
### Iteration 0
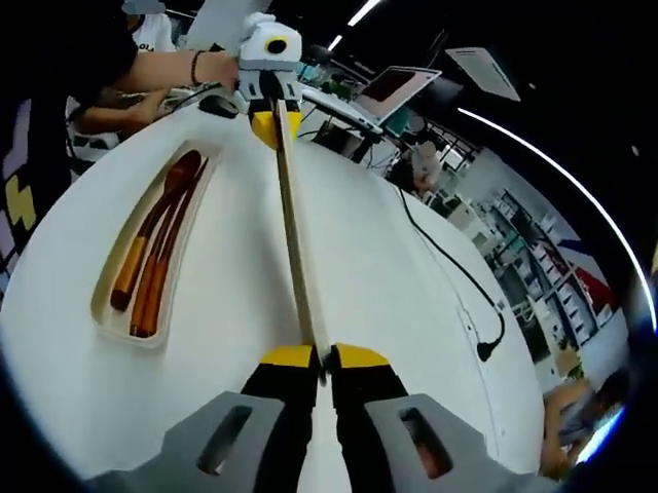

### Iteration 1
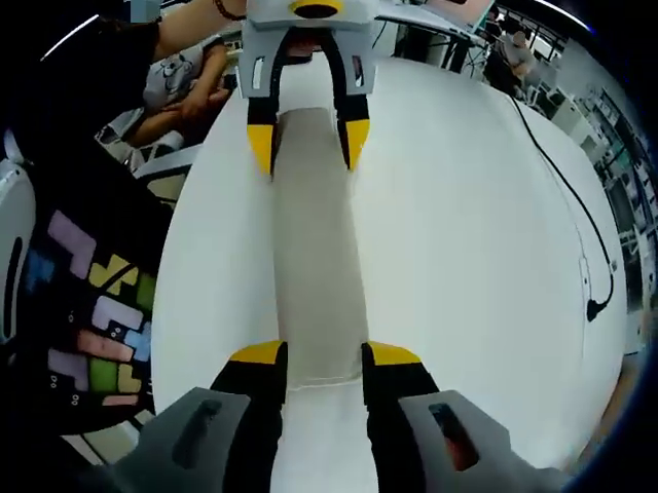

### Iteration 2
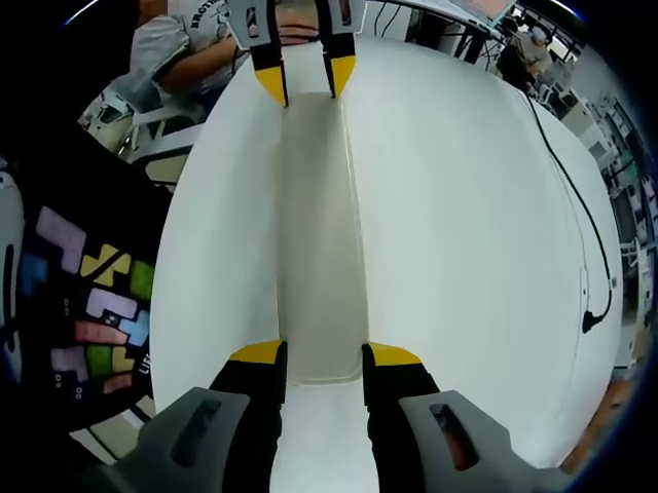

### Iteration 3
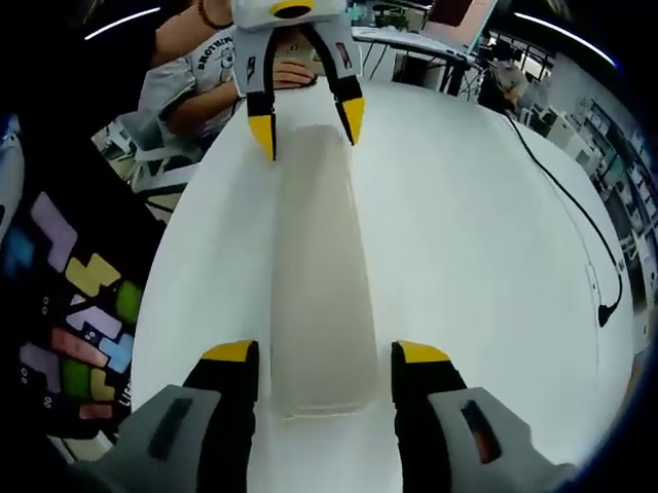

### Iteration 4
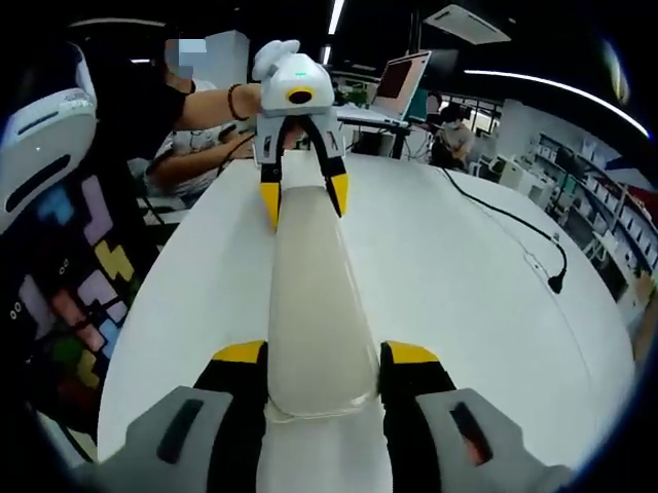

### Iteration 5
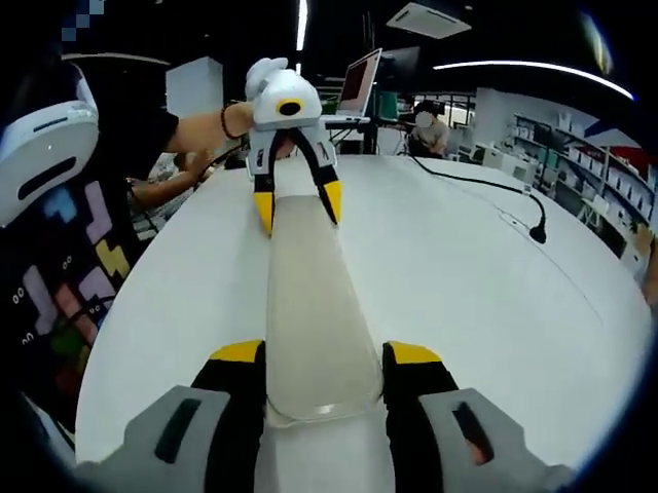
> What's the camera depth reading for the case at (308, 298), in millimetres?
122 millimetres
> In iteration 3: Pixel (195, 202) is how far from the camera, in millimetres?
186 millimetres
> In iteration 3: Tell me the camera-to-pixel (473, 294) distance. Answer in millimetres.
140 millimetres
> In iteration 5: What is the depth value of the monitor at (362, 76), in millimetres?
553 millimetres
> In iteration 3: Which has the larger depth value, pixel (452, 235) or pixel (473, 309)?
pixel (452, 235)
